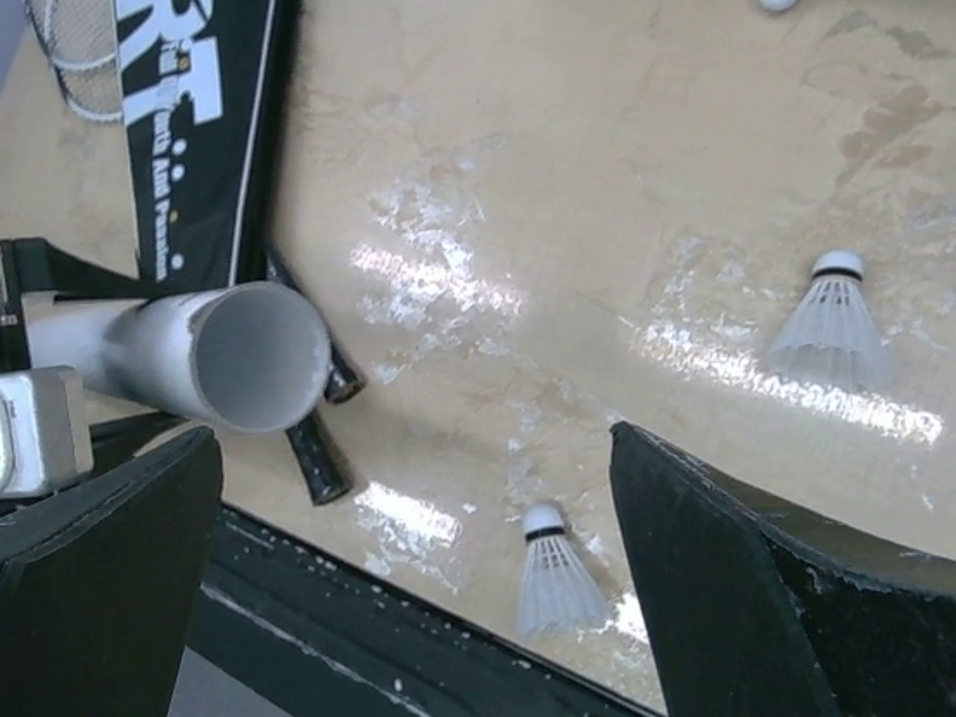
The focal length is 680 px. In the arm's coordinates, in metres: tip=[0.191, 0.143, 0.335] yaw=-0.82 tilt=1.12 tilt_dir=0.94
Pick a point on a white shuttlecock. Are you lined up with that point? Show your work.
White shuttlecock: pixel (562, 596)
Spot straight below the gripper: (600, 480)
Error right in the picture ≈ -0.020 m
Error up in the picture ≈ -0.069 m
Picture right, in the arm's axes = (cos(yaw), sin(yaw)) = (cos(-0.82), sin(-0.82)) = (0.682, -0.731)
Picture up, in the arm's axes = (-sin(yaw), cos(yaw)) = (0.731, 0.682)
Move = error right × picture right + error up × picture up = -0.020 × (0.682, -0.731) + (-0.069) × (0.731, 0.682) = (-0.064, -0.032) m
Goal = tip + move = (0.191, 0.143) + (-0.064, -0.032) = (0.127, 0.111) m
Length of the move = √((-0.064)² + (-0.032)²) = 0.072 m
Lined up (within 0.02 m)? 0.072 ≥ 0.02, so no
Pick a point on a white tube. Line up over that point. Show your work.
White tube: pixel (235, 358)
Spot straight below the gripper: (600, 480)
Error right in the picture ≈ -0.136 m
Error up in the picture ≈ 0.050 m
Picture right, in the arm's axes = (cos(yaw), sin(yaw)) = (cos(-0.82), sin(-0.82)) = (0.682, -0.731)
Picture up, in the arm's axes = (-sin(yaw), cos(yaw)) = (0.731, 0.682)
Move = error right × picture right + error up × picture up = -0.136 × (0.682, -0.731) + 0.050 × (0.731, 0.682) = (-0.056, 0.134) m
Goal = tip + move = (0.191, 0.143) + (-0.056, 0.134) = (0.135, 0.277) m
Length of the move = √((-0.056)² + 0.134²) = 0.145 m
Lined up already (within 0.02 m)? 0.145 ≥ 0.02, so no
